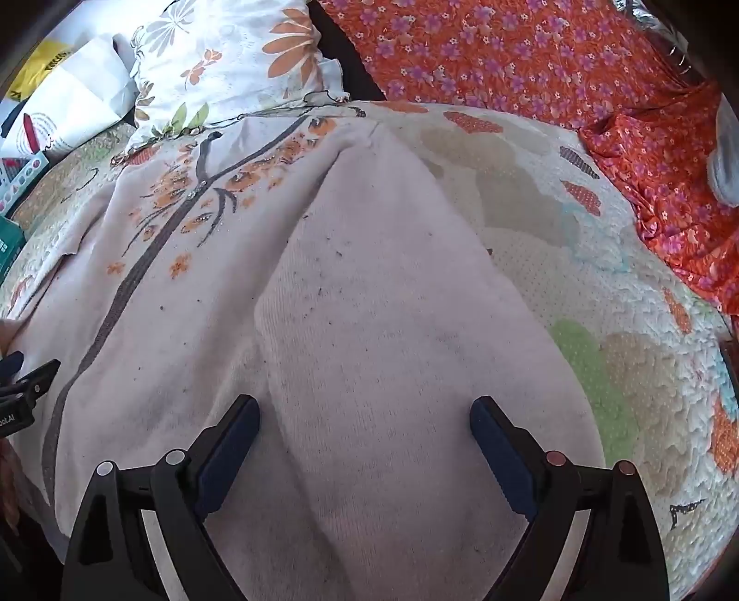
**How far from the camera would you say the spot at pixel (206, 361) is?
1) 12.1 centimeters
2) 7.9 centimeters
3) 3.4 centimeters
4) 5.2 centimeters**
1) 12.1 centimeters

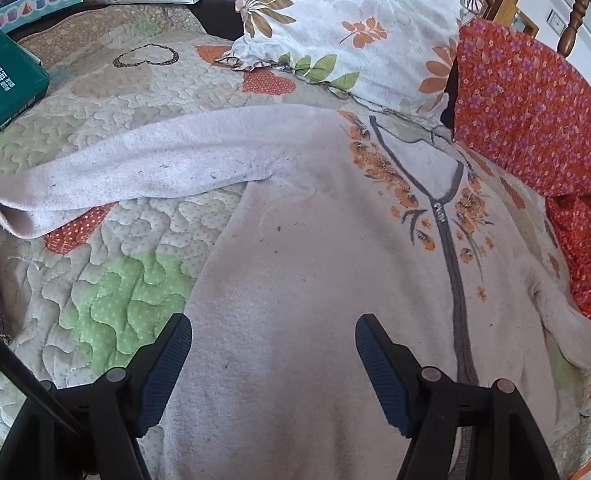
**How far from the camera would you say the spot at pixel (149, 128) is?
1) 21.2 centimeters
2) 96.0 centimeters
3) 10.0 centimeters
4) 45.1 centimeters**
1) 21.2 centimeters

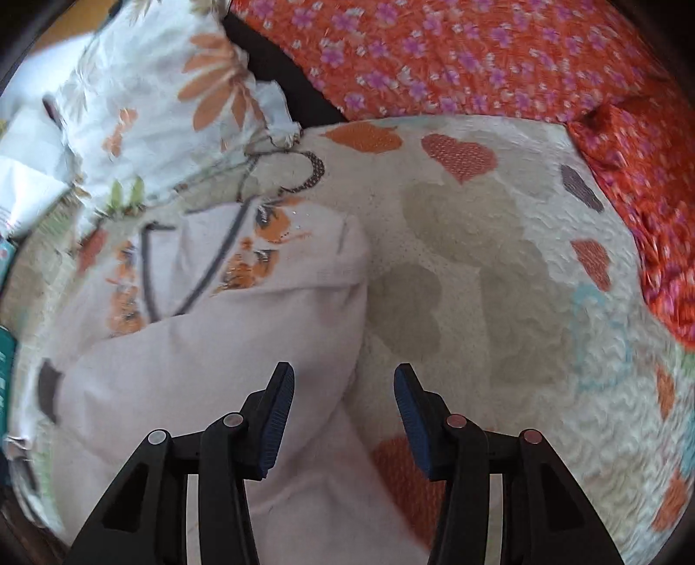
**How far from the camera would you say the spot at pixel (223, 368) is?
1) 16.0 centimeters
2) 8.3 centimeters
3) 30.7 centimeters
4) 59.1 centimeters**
1) 16.0 centimeters

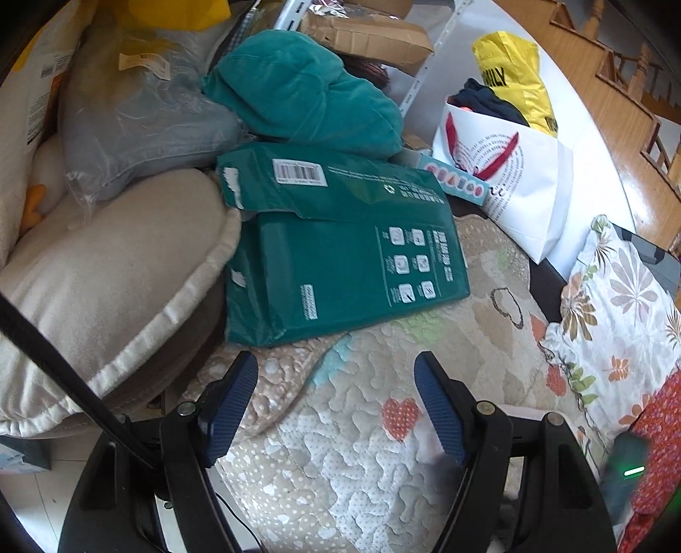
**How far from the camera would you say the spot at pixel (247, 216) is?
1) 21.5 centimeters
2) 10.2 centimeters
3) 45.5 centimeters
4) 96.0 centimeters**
1) 21.5 centimeters

